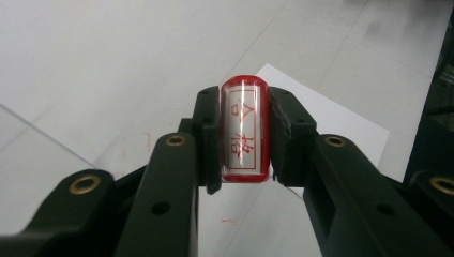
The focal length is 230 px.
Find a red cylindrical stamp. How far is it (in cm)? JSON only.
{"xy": [244, 125], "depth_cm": 10.2}
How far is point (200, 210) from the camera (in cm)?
19.7
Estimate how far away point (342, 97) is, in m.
0.253
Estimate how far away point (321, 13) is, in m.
0.311
